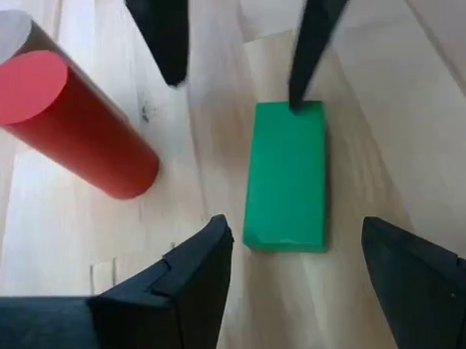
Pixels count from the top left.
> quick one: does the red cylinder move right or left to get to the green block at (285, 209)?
Right
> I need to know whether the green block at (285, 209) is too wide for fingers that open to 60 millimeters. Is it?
No
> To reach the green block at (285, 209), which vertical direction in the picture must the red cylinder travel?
Down
